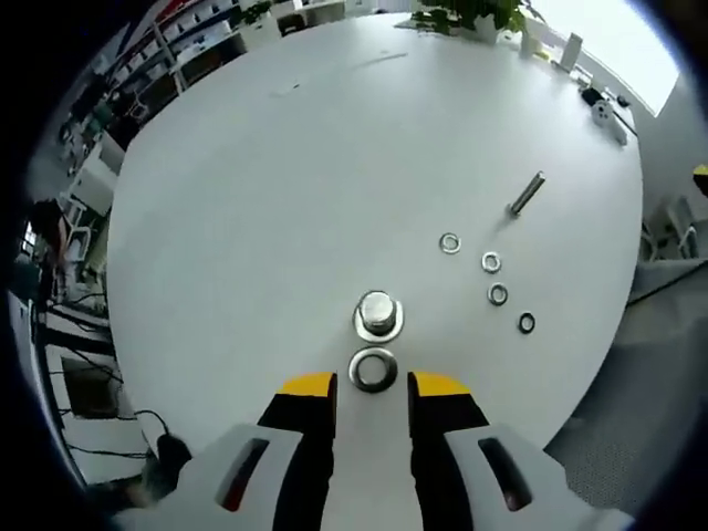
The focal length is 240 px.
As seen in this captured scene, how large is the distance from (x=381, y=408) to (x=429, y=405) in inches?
3.92

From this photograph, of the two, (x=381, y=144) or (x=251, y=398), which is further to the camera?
(x=381, y=144)

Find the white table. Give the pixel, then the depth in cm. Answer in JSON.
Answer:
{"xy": [277, 199], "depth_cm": 22.1}

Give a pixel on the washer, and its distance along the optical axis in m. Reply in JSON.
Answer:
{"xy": [374, 370], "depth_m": 0.166}

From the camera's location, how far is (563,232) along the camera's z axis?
190 millimetres

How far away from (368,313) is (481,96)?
0.390m

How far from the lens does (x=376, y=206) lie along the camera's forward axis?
0.688 ft

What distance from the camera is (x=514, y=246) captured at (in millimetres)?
189

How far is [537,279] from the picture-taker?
0.177 meters

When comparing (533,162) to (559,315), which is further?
(533,162)

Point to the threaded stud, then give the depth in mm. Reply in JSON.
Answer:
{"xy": [378, 313], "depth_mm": 113}

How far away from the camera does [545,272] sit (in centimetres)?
17.8

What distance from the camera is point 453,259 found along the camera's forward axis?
18.9 centimetres

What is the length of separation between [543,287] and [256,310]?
0.863ft

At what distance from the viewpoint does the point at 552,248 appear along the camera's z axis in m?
0.185

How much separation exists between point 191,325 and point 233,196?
0.151 metres

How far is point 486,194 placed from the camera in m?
0.208

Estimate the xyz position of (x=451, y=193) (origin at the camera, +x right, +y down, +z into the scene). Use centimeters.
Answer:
(8.1, -7.5, 21.0)

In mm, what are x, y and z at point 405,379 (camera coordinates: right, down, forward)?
(28, 83, 162)

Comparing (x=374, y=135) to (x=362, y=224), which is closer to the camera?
(x=362, y=224)
